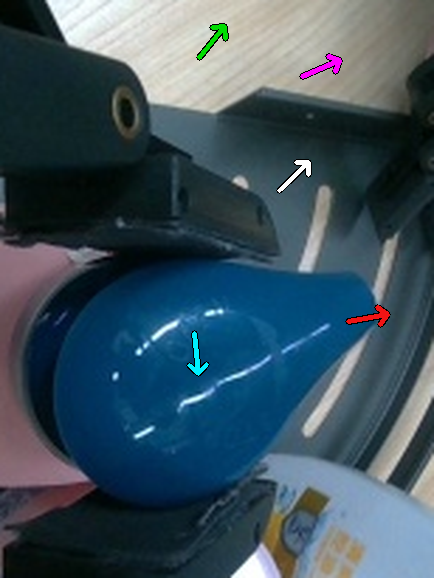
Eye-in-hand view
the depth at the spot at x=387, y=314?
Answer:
About 10.9 inches.
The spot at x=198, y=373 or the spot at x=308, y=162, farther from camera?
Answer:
The spot at x=308, y=162.
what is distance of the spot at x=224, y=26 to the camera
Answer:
About 9.5 inches.
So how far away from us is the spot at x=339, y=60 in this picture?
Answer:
About 10.4 inches.
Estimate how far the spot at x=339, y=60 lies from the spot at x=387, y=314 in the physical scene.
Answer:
About 4.5 inches.
